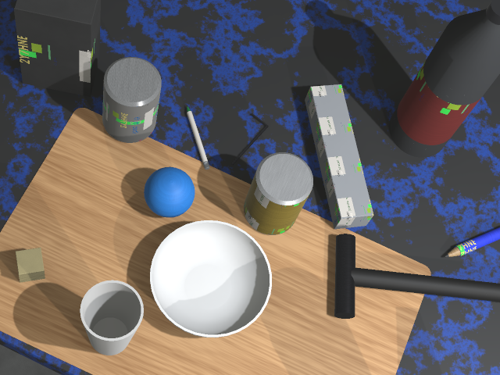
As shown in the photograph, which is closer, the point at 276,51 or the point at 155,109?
the point at 155,109

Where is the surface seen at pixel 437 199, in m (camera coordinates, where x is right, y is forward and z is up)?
(0.267, 1.328, -0.017)

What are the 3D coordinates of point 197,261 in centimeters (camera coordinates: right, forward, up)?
(-6.9, 122.6, -9.7)

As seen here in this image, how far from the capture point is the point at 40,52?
1.220 m

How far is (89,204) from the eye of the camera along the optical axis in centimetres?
124.0

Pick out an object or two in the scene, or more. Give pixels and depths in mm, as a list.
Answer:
- bowl [210, 279]: 1219 mm
- hex key [253, 141]: 1316 mm

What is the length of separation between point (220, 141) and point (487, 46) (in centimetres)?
39.1

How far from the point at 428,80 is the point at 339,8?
0.923ft

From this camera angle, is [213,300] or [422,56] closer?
[213,300]

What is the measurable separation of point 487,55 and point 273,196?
1.018 feet

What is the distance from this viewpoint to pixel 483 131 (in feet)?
4.551

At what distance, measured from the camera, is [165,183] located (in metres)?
1.198

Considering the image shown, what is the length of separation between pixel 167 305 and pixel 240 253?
120 millimetres

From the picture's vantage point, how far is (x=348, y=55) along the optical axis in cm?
140.5

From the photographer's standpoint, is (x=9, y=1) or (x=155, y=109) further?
(x=9, y=1)

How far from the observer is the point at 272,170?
1.180m

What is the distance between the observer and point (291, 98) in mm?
1358

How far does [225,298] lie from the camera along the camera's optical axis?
3.977ft
